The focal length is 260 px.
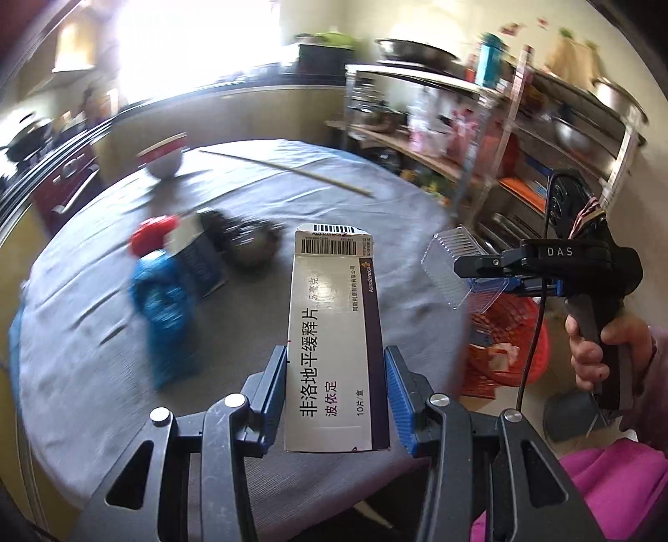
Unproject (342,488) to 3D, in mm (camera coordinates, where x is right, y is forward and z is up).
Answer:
(7, 156, -160)

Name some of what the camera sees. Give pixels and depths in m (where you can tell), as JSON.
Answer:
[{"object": "white medicine box", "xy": [334, 342], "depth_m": 0.116}, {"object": "tablecloth", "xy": [100, 334]}]

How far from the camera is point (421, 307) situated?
28.9cm

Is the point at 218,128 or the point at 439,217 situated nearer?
the point at 439,217

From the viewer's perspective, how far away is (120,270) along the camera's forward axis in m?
0.282

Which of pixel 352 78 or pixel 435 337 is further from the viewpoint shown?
pixel 352 78

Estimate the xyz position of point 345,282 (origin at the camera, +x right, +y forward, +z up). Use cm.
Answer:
(0.6, 13.5, 0.2)

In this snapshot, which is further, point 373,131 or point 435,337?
point 373,131

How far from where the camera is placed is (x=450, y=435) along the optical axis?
0.197 feet

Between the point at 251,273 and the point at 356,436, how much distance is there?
9.77 inches

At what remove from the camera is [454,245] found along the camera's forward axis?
0.703 feet

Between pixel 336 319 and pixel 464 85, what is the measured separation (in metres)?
0.761

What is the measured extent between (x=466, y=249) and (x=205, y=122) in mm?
1602

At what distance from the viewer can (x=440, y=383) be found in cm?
22.6

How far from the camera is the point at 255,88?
1.141 metres

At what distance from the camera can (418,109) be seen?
67.6cm

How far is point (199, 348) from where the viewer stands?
0.744 feet

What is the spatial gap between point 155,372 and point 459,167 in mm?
940
